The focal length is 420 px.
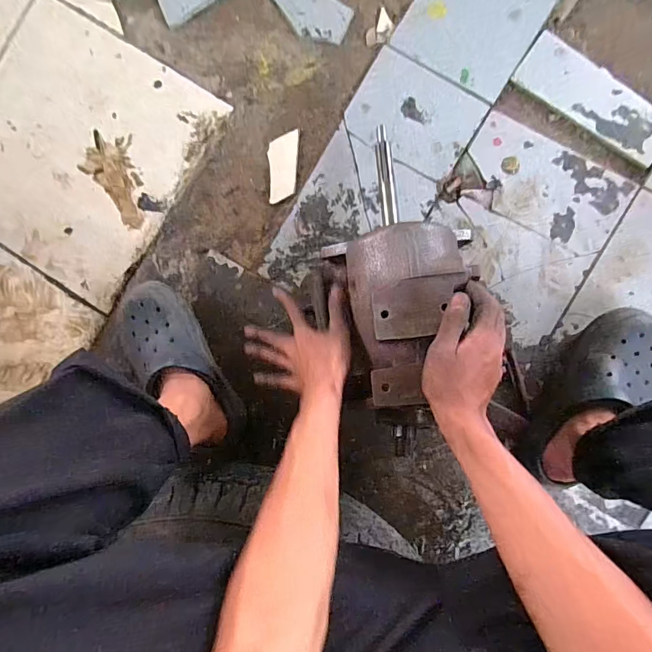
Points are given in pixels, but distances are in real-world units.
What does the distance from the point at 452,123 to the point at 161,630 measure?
746mm

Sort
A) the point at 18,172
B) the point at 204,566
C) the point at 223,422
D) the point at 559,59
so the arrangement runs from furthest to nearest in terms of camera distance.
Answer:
the point at 18,172 → the point at 559,59 → the point at 223,422 → the point at 204,566

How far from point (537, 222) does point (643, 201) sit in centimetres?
15.2

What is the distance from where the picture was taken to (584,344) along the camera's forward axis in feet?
2.003

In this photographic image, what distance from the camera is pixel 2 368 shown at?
0.721 meters

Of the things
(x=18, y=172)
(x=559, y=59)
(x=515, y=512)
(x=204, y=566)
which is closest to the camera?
(x=515, y=512)

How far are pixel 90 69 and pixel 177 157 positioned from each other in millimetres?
212

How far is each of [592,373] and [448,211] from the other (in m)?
0.316

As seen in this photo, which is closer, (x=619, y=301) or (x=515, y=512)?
(x=515, y=512)

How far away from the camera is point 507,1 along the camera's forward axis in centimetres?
69.0

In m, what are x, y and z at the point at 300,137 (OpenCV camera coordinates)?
(-0.040, -0.293, 0.707)

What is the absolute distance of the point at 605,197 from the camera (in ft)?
2.136

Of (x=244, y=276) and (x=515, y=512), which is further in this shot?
(x=244, y=276)

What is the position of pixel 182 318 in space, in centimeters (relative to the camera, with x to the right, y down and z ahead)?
(-21.2, -0.6, 63.2)

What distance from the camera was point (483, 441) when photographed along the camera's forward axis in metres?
0.372

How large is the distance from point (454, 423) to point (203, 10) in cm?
76.6

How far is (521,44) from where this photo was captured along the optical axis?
68.5cm

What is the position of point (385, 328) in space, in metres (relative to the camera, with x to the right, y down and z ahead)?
(0.063, 0.006, 0.449)

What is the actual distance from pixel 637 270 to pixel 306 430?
22.18 inches

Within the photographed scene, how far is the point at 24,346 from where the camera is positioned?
724 millimetres

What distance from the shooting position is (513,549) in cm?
31.9

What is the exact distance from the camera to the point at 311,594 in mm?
301

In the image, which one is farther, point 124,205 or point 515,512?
point 124,205
